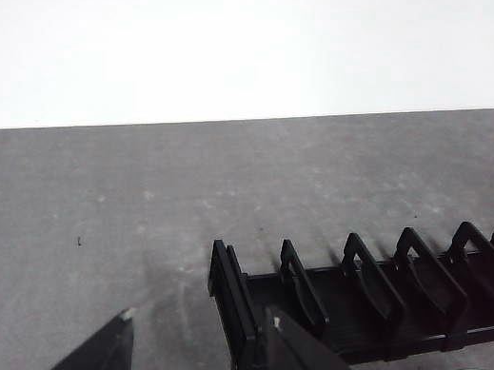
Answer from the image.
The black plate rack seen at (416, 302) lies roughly 433 mm from the fingertips.
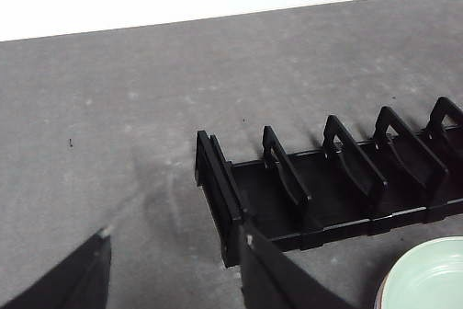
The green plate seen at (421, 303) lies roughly 368 mm from the fingertips.
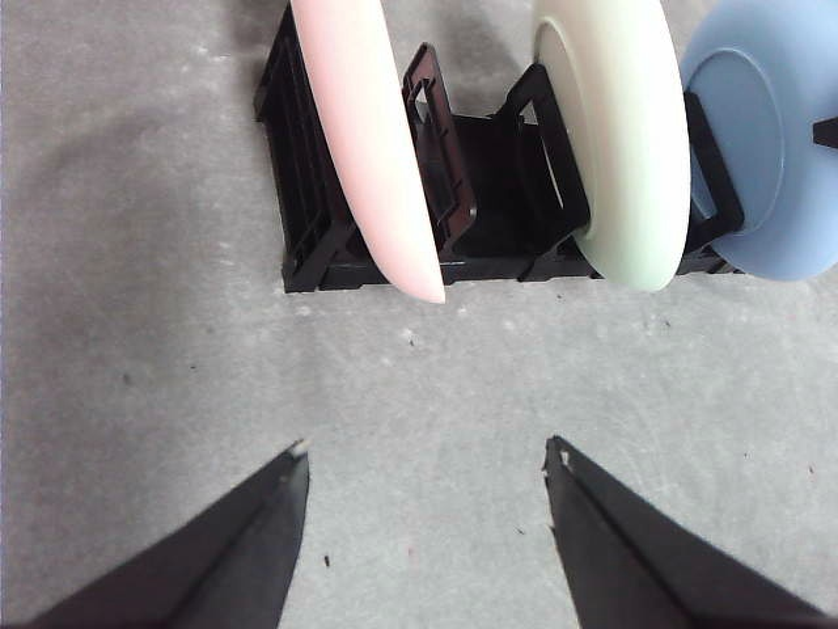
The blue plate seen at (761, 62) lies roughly 338 mm from the fingertips.
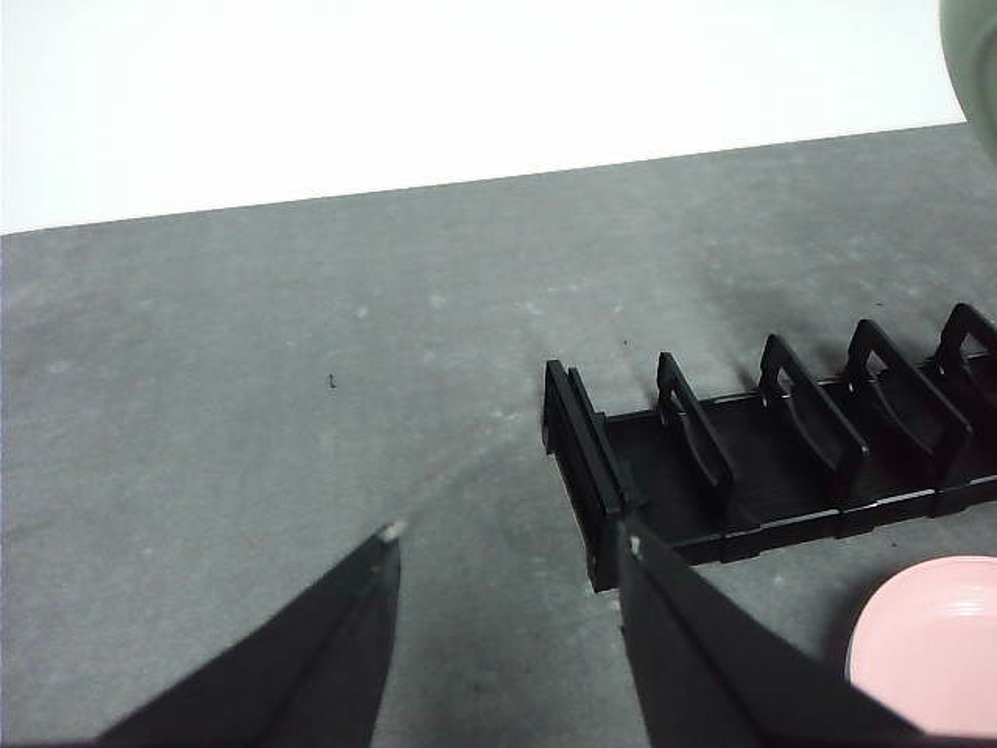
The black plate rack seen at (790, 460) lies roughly 392 mm from the fingertips.
